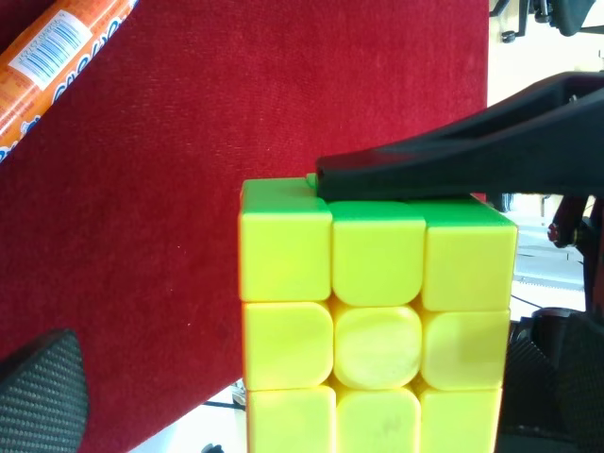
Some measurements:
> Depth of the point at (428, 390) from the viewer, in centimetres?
13.6
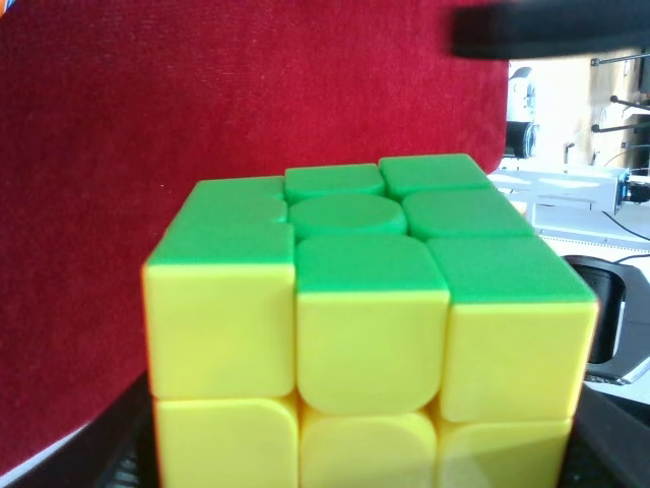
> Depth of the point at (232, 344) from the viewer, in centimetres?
7.4
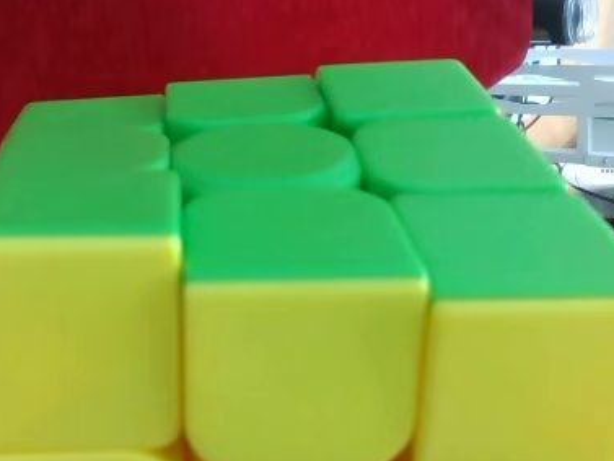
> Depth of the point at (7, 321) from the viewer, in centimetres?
7.1
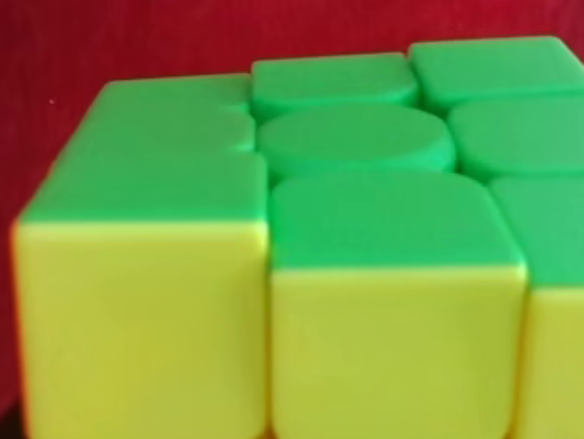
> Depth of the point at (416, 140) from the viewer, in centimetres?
9.0
